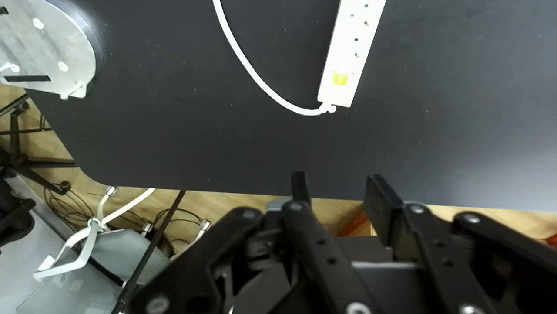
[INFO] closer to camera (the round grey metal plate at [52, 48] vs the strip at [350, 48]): strip
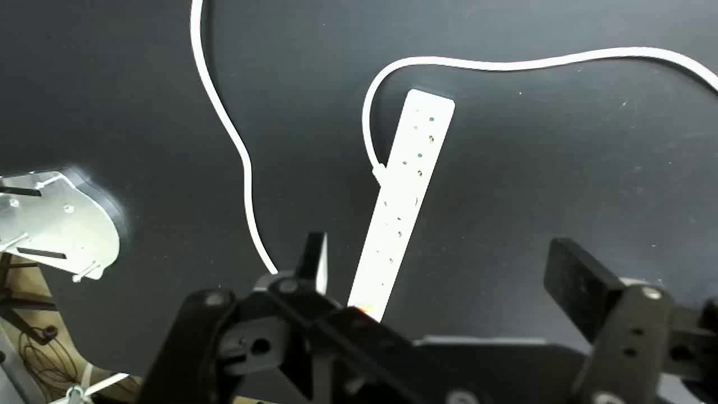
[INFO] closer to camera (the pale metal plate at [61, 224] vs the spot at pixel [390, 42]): spot at pixel [390, 42]
